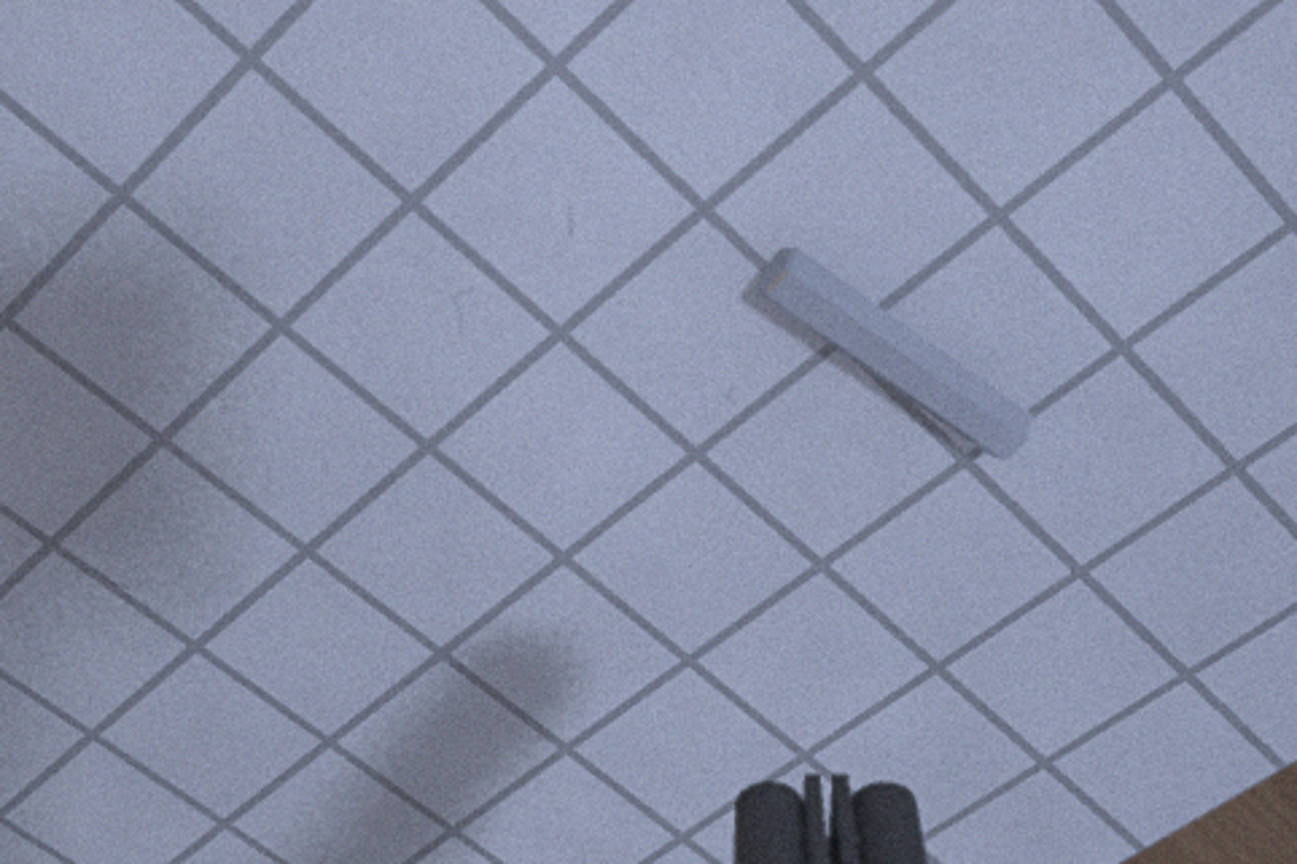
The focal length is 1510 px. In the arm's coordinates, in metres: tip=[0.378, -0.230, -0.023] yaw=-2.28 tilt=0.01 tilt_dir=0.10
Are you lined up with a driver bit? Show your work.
Driver bit: pixel (894, 353)
Spot straight below the gripper: (777, 366)
Error right in the image ≈ 0.012 m
Error up in the image ≈ 0.005 m
Image right, in the arm's axes = (cos(yaw), sin(yaw)) = (cos(-2.28), sin(-2.28)) = (-0.651, -0.759)
Image up, in the arm's axes = (-sin(yaw), cos(yaw)) = (0.759, -0.651)
Move = error right × image right + error up × image up = 0.012 × (-0.651, -0.759) + 0.005 × (0.759, -0.651) = (-0.004, -0.012) m
Goal = tip + move = (0.378, -0.230) + (-0.004, -0.012) = (0.374, -0.242) m
Distance to move = √((-0.004)² + (-0.012)²) = 0.013 m
Lined up (within 0.02 m)? 0.013 < 0.02, so yes
